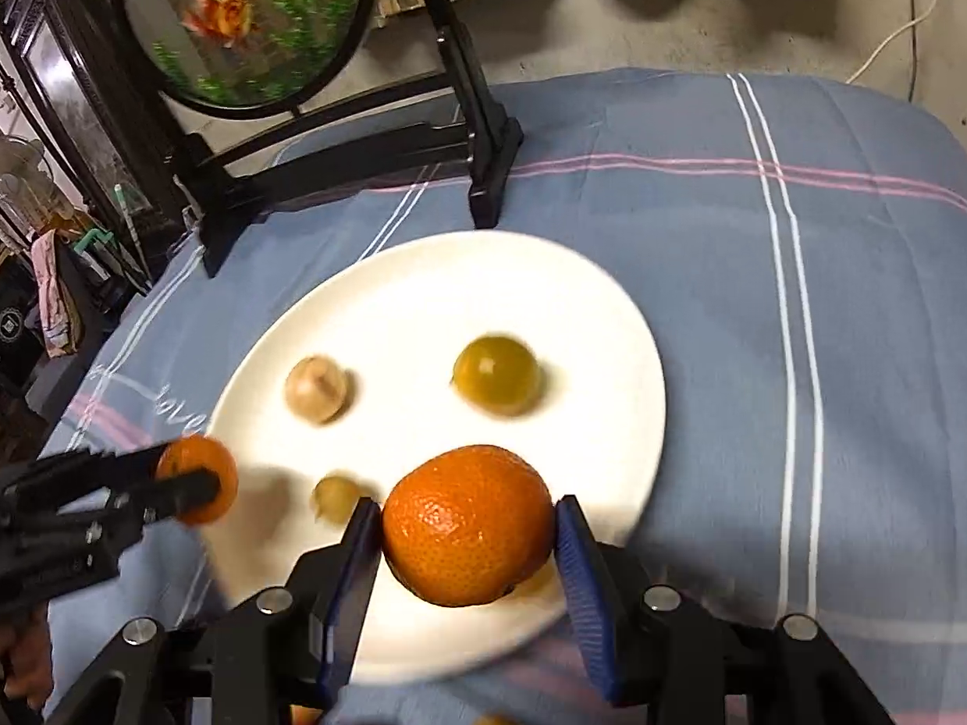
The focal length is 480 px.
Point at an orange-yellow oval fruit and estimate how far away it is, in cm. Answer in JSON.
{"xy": [470, 520], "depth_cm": 10.3}
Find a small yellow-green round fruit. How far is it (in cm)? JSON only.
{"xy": [496, 372], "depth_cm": 22.0}
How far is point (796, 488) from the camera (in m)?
0.165
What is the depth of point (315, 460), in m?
0.266
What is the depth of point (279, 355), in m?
0.305
